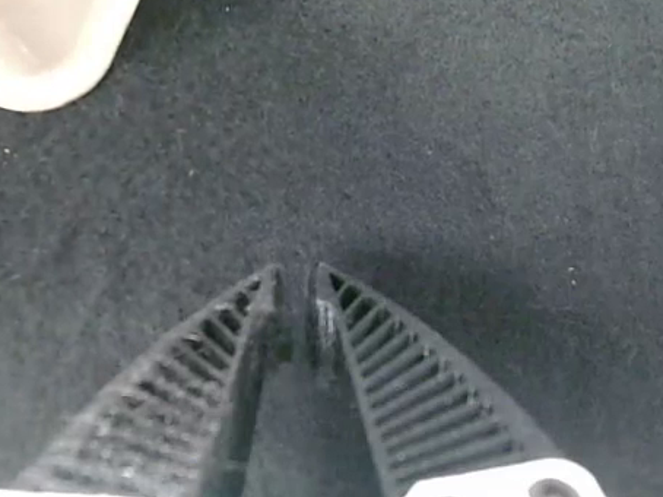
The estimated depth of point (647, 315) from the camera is 141 mm.
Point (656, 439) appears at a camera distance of 136 mm.
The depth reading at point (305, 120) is 145 mm.
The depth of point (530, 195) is 145 mm.
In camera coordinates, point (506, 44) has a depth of 151 mm.
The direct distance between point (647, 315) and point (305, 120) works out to 84 mm.
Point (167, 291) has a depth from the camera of 138 mm.
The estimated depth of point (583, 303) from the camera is 141 mm.
